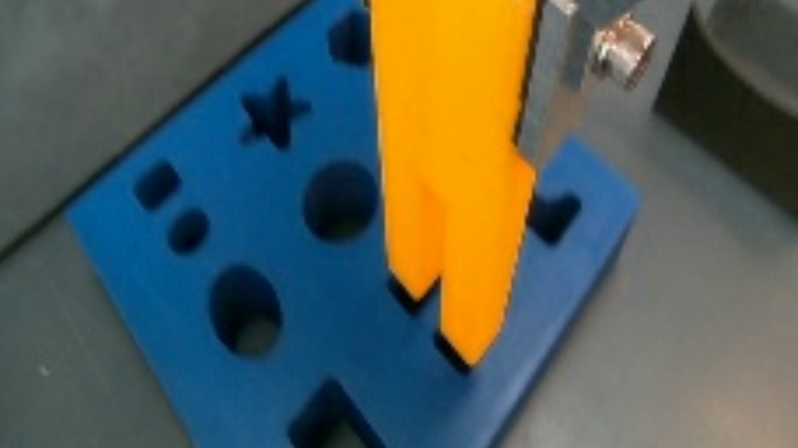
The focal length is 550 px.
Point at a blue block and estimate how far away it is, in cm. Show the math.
Pixel: (253, 215)
Edges: (126, 154), (507, 422)
Size in pixels = √((507 − 126)² + (422 − 154)²) = 466 px
Real size ≈ 24.1 cm
Distance from the camera = focal length × real size / size in pixels = 550 × 24.1 / 466 = 28.4 cm
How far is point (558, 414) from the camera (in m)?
0.298
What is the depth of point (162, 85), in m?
0.393
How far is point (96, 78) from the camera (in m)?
0.369
